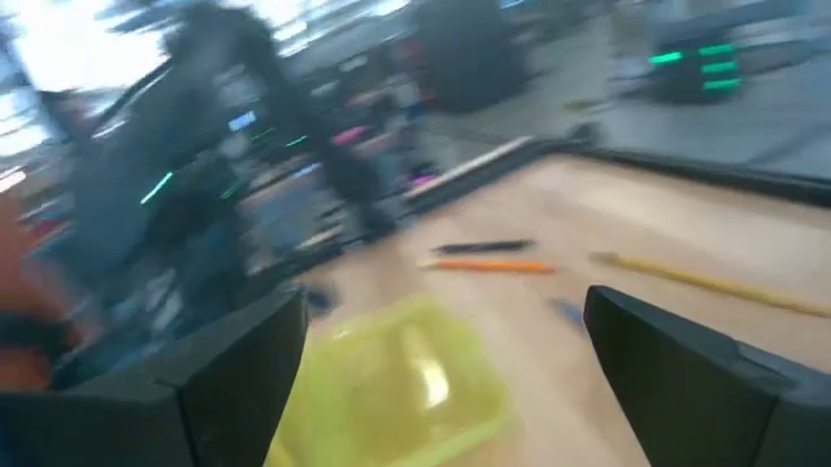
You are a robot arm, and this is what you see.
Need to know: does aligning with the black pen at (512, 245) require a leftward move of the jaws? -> No.
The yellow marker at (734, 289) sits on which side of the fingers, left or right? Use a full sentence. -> Aligning the TCP with the yellow marker at (734, 289) requires a shift to the right.
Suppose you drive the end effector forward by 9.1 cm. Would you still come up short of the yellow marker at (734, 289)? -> Yes.
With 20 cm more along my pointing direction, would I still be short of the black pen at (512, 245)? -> Yes.
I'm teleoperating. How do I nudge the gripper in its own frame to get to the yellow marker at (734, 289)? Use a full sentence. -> In the tool frame, the offset from the fingertips to the yellow marker at (734, 289) is 23.8 cm right, 10.1 cm down and 19.3 cm forward.
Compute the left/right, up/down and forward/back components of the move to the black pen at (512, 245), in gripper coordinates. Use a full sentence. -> Measured from the fingertips in the end effector's frame, the black pen at (512, 245) lies 11.1 cm right, 14.8 cm down and 39.6 cm forward.
